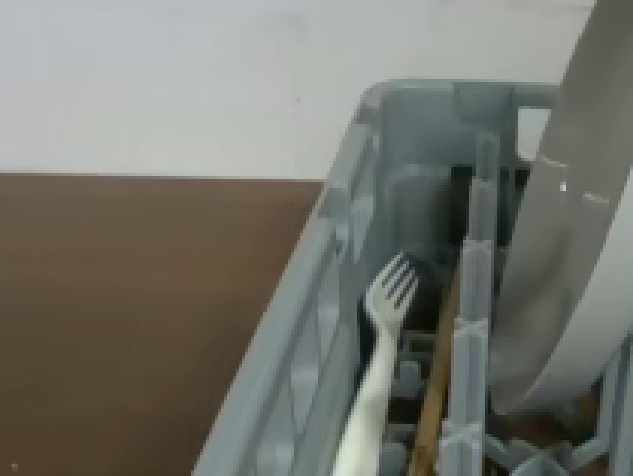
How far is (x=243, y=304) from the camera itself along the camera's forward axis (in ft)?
1.643

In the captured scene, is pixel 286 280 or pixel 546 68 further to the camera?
pixel 546 68

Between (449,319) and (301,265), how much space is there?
0.150 meters

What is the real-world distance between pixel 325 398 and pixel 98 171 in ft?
1.207

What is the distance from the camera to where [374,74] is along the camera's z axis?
60.4 centimetres

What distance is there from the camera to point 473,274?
335 millimetres

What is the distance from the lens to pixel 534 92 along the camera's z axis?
1.553 feet

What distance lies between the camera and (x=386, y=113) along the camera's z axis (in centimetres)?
47.7

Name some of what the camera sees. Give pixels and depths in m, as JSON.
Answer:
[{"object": "fork", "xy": [367, 407], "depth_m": 0.359}]

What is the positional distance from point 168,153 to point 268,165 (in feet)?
0.205

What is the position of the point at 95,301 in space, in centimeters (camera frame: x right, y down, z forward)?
(-10.7, 3.2, 50.9)

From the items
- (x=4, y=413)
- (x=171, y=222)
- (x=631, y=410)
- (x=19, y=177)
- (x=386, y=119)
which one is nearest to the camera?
(x=631, y=410)

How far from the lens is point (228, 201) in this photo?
24.01 inches

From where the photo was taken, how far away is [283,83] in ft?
2.014

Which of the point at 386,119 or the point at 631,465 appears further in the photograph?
the point at 386,119

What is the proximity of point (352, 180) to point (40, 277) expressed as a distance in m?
0.219

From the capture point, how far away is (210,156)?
2.100ft

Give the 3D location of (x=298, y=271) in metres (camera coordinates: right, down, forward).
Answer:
(-0.004, 0.010, 0.305)
